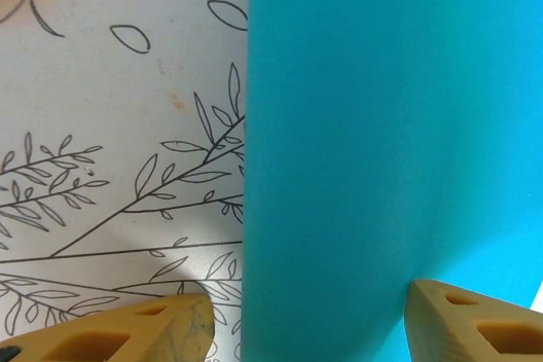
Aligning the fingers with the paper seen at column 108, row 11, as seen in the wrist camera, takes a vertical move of 65 millimetres up.
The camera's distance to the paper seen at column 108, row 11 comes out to 60 millimetres.
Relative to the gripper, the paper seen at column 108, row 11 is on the left.
